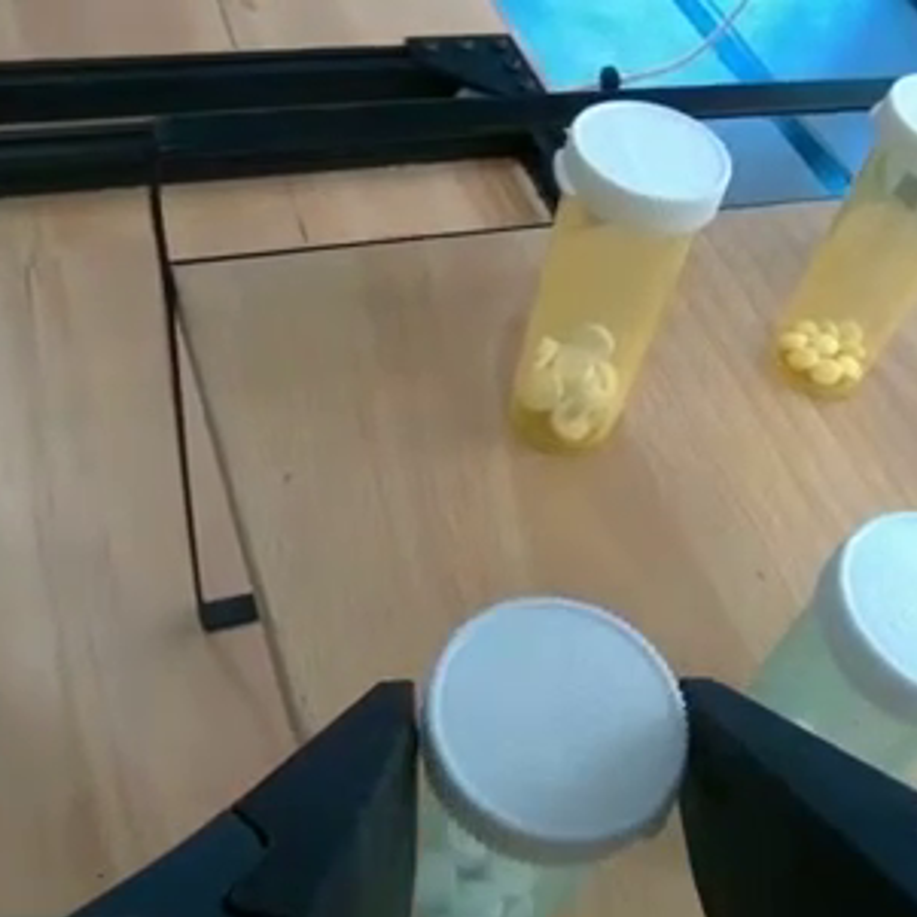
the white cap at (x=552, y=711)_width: 2.6 centimetres.
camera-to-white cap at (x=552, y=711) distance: 9.7 centimetres.
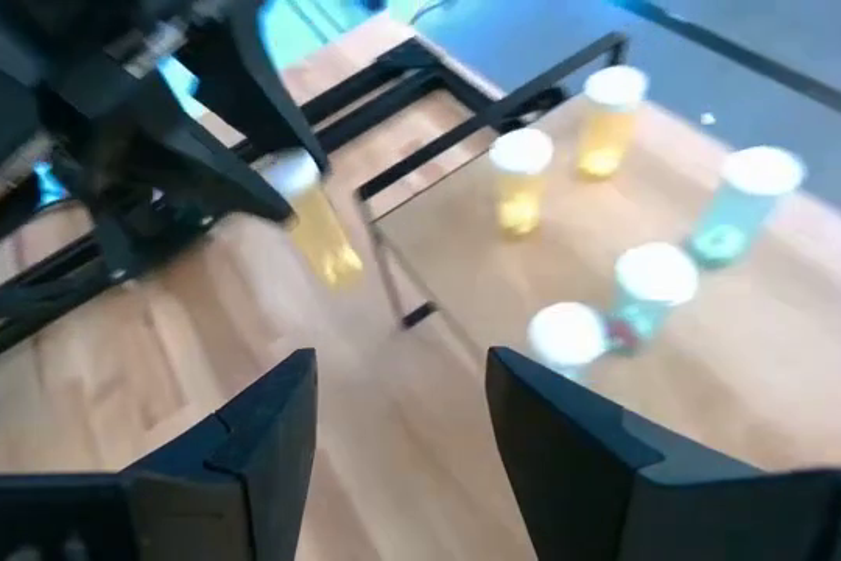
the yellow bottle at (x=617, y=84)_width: 2.7 centimetres.
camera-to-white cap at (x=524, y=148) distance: 25.2 centimetres.
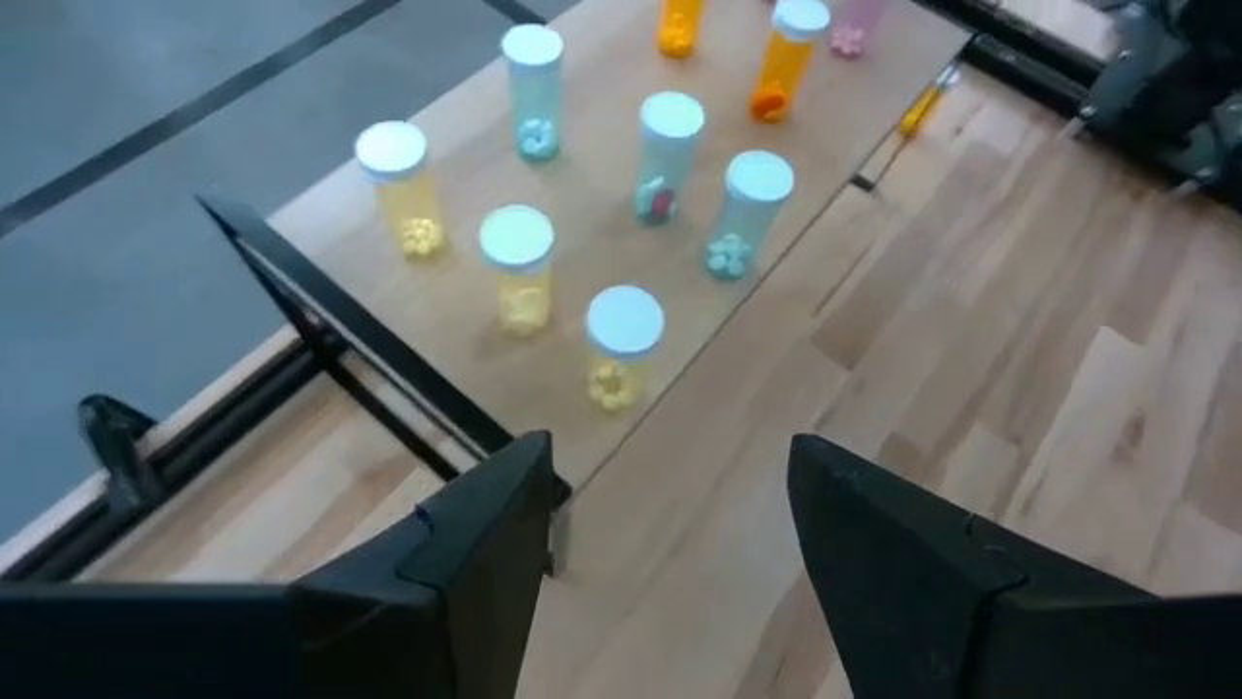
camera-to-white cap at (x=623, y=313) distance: 21.8 centimetres.
